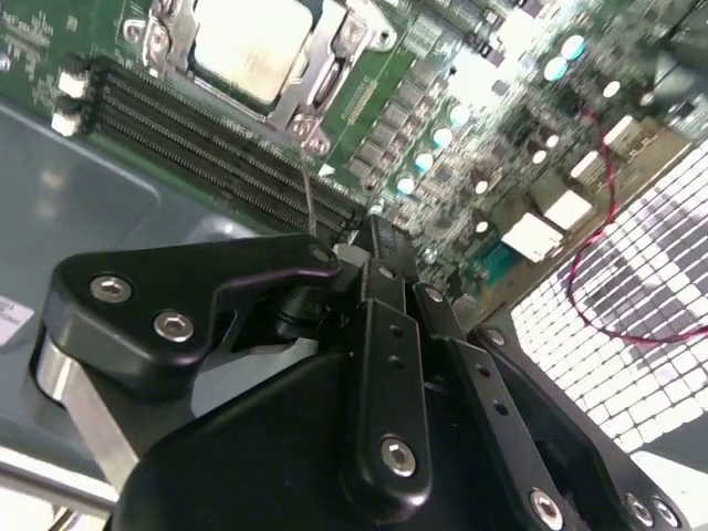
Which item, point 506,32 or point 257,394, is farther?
point 506,32

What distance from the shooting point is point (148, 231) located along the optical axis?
20.9cm

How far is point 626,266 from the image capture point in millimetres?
165

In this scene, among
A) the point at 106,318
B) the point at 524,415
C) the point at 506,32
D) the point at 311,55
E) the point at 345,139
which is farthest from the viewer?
the point at 345,139

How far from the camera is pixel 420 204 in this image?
0.230m

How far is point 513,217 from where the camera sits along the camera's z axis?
0.667 feet

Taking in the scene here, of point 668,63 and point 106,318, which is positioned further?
point 668,63

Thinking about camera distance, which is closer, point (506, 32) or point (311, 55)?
point (506, 32)

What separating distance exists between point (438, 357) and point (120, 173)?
197mm

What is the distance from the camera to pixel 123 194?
0.710 feet

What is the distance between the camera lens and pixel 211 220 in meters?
0.239

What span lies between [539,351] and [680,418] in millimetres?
63

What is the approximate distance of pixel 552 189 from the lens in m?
0.199

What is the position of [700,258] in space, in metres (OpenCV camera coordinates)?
(0.112, -0.001, 0.139)

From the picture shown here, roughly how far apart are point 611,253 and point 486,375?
112mm

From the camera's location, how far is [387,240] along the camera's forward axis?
0.481 ft

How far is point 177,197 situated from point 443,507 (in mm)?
212

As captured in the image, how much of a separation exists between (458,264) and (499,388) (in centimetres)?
16.2

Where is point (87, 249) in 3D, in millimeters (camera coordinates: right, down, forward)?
(-112, -5, 183)

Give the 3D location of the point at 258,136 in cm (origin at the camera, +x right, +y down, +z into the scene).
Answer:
(-4.6, -6.2, 21.6)

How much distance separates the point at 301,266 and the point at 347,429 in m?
0.045

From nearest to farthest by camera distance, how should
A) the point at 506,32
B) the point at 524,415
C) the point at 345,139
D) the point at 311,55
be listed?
the point at 524,415 < the point at 506,32 < the point at 311,55 < the point at 345,139

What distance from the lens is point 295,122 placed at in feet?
0.669
